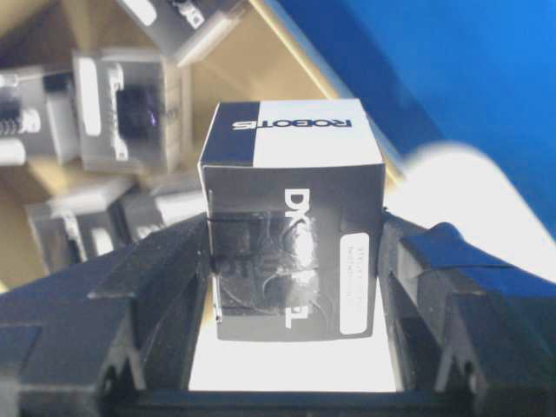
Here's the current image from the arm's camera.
distance from camera to the black box at column 294, row 218: 5.7 inches
distance from camera to point column 327, row 257: 5.9 inches
distance from camera to point column 548, row 128: 13.1 inches
distance from camera to point column 138, row 323: 3.7 inches
distance from camera to point column 83, row 323: 3.2 inches
distance from camera to point column 82, row 303: 3.5 inches
which farther point column 521, row 353 vs point column 421, row 238: point column 421, row 238
